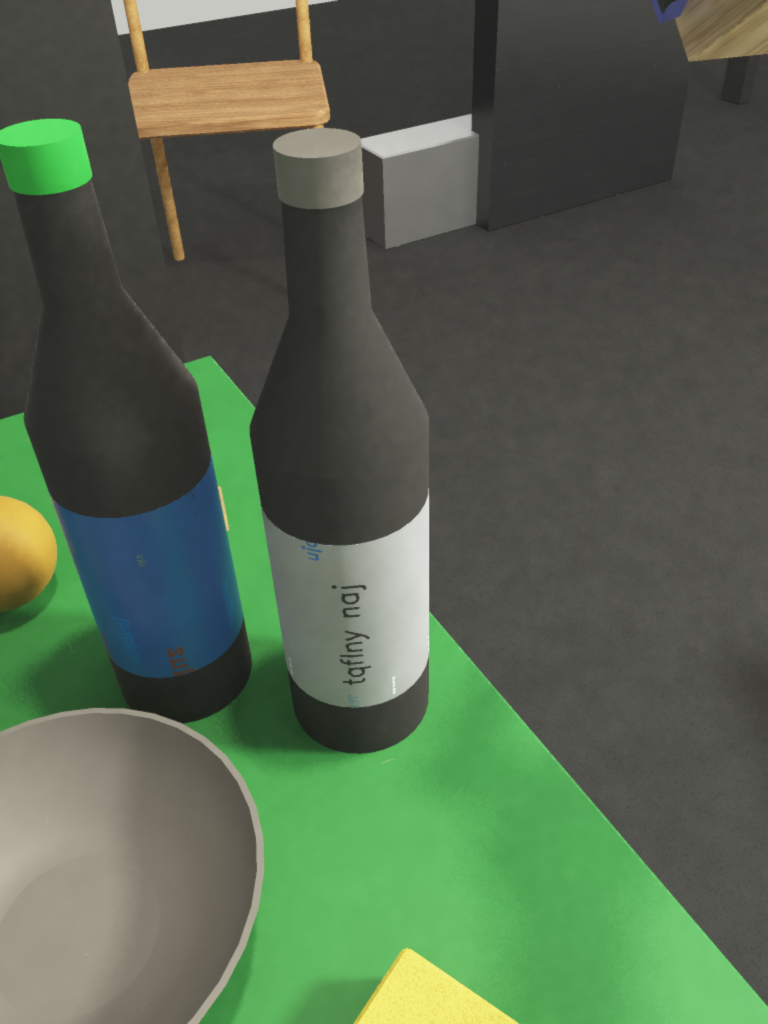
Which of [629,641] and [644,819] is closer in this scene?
[644,819]

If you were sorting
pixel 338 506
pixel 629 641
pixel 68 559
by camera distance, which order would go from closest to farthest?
pixel 338 506
pixel 68 559
pixel 629 641

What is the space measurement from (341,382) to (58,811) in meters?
0.262

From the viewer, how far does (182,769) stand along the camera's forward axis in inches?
16.89

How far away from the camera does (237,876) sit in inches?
15.37

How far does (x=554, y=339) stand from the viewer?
1.976 m

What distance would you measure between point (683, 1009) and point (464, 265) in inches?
81.96

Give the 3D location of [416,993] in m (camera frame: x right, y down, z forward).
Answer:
(0.013, 0.189, 0.349)

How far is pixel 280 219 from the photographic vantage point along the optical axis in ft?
8.318

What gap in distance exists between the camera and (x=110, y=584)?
417 mm

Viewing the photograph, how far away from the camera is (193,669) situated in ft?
1.514

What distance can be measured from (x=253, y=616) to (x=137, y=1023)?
0.766 ft

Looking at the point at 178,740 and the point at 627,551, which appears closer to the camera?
the point at 178,740

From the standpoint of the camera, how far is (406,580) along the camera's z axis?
0.399m

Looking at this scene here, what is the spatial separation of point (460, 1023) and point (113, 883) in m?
0.174

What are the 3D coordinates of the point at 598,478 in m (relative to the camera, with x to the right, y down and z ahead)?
(0.387, -0.060, 1.599)

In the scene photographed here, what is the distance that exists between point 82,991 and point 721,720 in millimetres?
1010

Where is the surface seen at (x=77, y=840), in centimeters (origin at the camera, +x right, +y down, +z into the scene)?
(-14.9, 15.9, 43.0)

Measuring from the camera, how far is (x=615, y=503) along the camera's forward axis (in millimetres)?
1545

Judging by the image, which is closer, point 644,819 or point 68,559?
point 68,559

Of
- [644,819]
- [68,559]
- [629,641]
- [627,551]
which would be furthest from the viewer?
[627,551]

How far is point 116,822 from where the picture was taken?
1.424ft

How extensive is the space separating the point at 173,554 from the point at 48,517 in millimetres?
253
